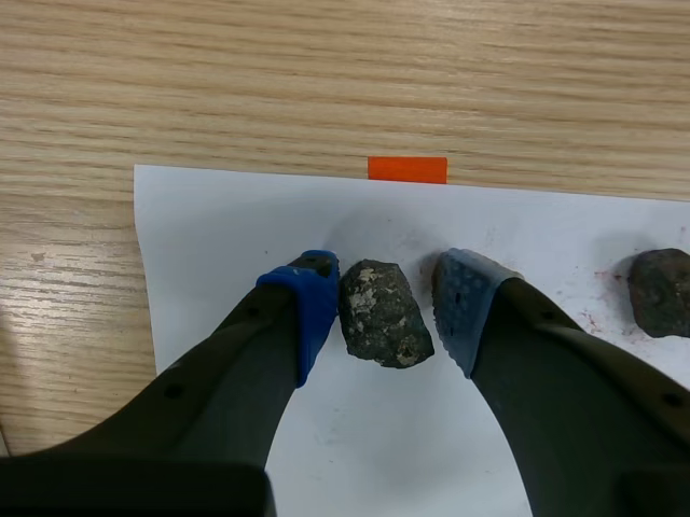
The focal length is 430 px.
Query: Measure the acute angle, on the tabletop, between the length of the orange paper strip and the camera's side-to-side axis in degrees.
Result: About 3 degrees
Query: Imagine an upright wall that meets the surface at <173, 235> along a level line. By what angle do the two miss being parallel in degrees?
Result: About 89 degrees
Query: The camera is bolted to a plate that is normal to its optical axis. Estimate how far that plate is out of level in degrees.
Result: About 21 degrees
